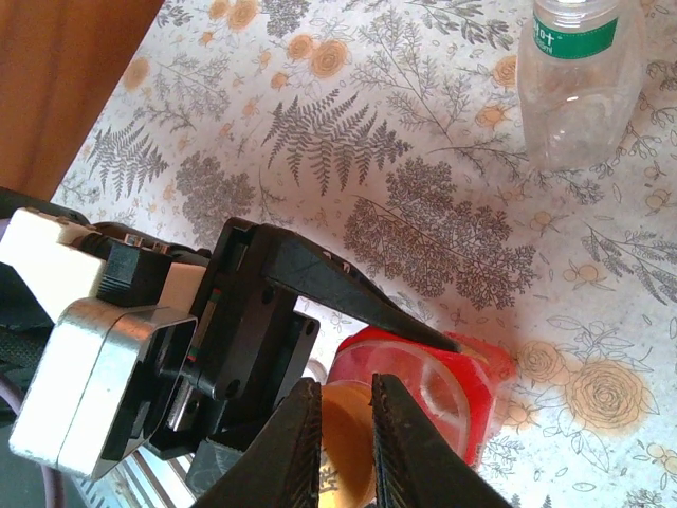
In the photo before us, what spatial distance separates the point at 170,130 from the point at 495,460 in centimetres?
46.7

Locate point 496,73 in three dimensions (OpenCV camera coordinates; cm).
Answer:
(12.5, -14.7, 32.6)

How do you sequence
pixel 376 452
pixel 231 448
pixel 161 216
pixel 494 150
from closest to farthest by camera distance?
1. pixel 376 452
2. pixel 231 448
3. pixel 494 150
4. pixel 161 216

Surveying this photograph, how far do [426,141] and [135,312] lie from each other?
0.940 feet

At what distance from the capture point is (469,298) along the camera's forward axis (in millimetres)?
303

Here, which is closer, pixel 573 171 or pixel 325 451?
pixel 325 451

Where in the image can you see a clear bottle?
(577, 96)

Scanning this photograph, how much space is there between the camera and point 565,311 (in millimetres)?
274

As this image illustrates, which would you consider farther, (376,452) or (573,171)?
(573,171)

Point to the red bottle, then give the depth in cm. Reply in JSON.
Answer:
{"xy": [471, 386], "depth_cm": 13.4}

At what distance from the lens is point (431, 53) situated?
1.164ft

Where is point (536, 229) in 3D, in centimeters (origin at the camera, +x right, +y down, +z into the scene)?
(14.0, -2.0, 29.1)

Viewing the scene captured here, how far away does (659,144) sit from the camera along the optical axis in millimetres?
269

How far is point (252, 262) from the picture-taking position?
162 millimetres

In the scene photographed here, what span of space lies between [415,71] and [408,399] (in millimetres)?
343

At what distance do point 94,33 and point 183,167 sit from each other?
0.910 ft

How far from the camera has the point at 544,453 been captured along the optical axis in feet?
0.867

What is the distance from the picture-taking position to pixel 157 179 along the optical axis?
478mm

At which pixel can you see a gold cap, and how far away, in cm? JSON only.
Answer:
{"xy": [346, 429], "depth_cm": 9.4}

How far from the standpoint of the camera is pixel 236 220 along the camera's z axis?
171mm
